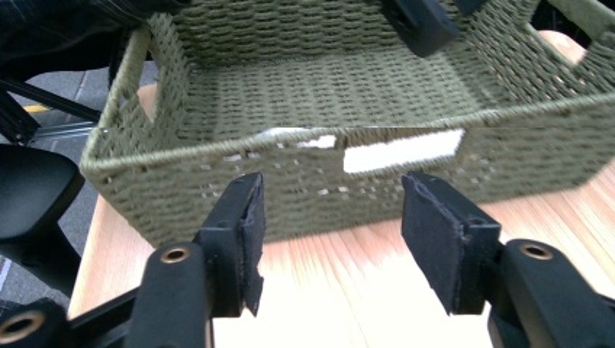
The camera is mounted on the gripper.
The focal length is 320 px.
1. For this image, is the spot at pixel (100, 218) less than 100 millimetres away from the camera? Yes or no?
no
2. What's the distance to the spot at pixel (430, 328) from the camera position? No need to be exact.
about 223 millimetres
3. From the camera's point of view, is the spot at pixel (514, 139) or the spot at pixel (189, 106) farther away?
the spot at pixel (189, 106)
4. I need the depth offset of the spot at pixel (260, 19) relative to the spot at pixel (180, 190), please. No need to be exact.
about 182 millimetres
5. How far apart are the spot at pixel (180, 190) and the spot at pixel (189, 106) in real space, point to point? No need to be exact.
about 210 millimetres
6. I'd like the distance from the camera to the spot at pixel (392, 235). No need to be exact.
about 267 millimetres
